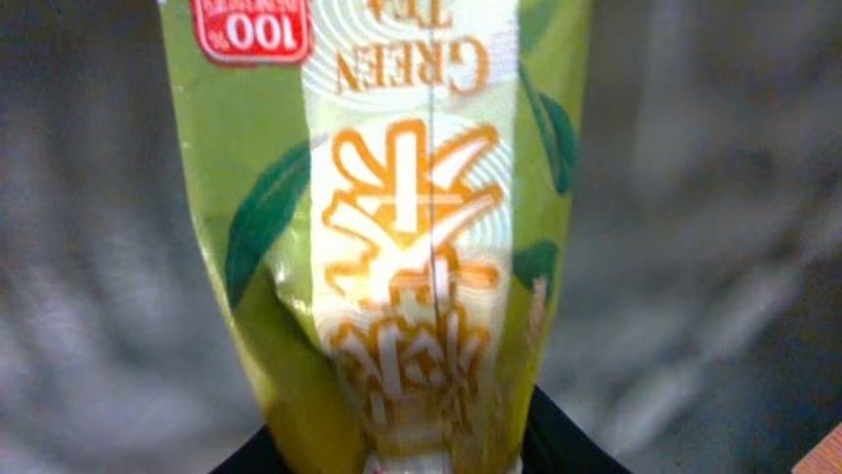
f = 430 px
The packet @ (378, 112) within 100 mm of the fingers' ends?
Yes
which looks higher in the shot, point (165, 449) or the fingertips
The fingertips
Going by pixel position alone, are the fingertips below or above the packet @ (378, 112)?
Below
